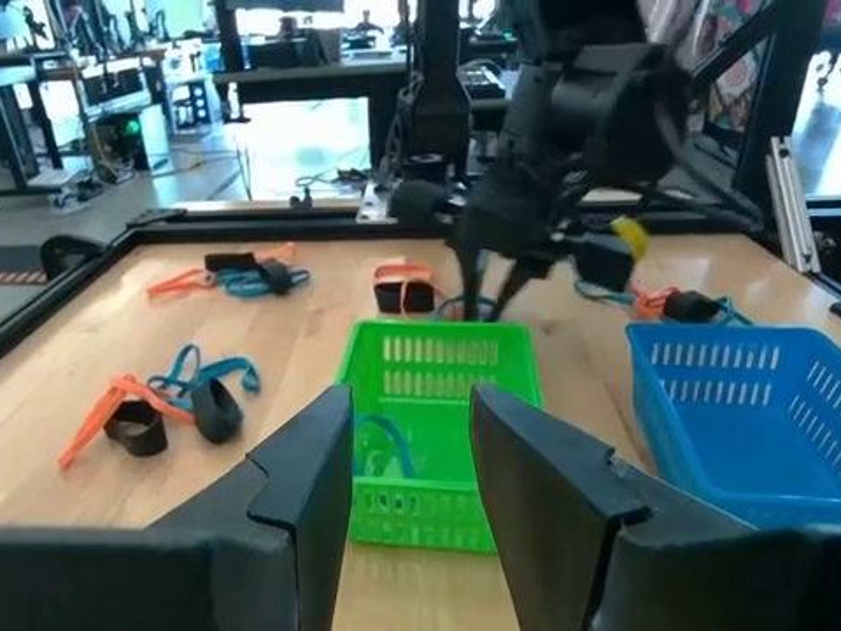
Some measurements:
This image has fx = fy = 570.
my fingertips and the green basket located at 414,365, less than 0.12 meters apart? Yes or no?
No
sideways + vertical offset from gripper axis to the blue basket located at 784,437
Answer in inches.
9.6 right, 5.0 down
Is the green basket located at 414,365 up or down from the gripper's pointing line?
down
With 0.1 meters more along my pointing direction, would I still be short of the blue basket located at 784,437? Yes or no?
Yes
